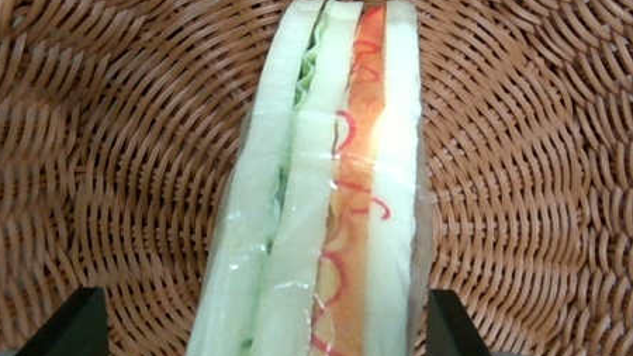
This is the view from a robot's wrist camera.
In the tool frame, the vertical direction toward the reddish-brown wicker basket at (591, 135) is up.
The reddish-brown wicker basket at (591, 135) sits 14.6 cm from the gripper's fingertips.
